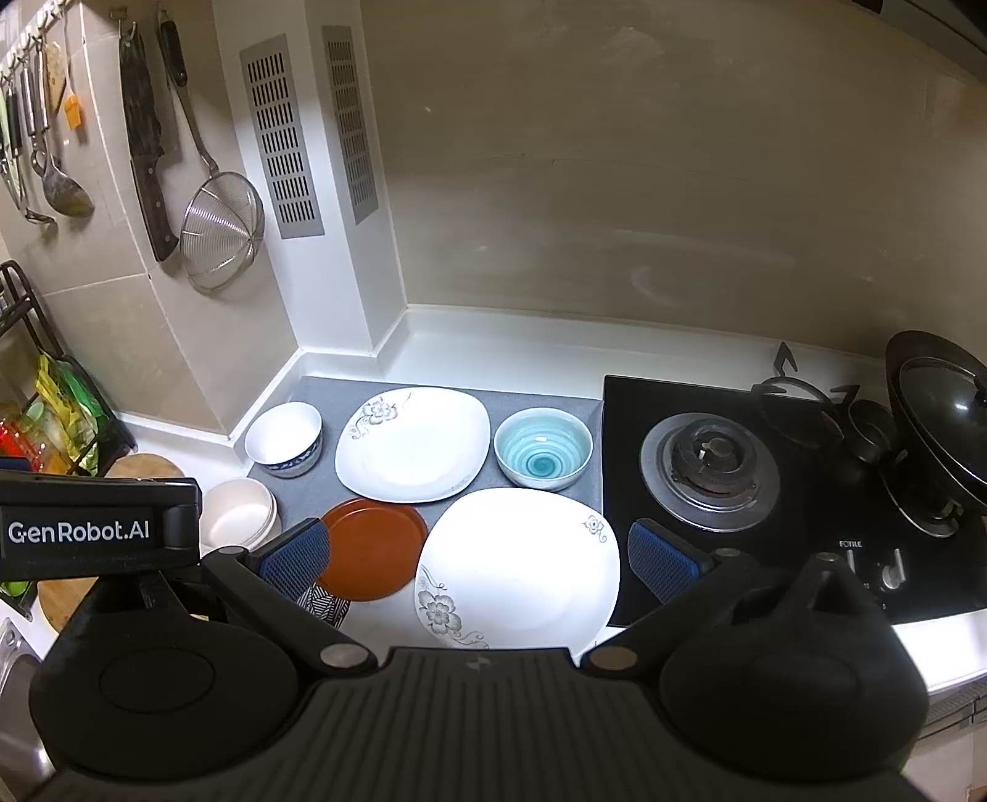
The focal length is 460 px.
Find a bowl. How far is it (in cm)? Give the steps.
Pixel: (543, 446)
Edge pixels: (494, 449), (592, 449)
Size in the image = 592 - 494 = 98 px
Actual size ~ 12.1 cm
Depth = focal length * actual size / size in the image = 460 * 12.1 / 98 = 56.8 cm
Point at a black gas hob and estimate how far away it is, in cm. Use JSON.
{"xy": [831, 502], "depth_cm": 48.7}
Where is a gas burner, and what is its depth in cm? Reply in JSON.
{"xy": [704, 466], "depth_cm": 51.5}
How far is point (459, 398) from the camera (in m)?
0.647
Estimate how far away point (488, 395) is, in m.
0.683
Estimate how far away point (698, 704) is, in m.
0.044
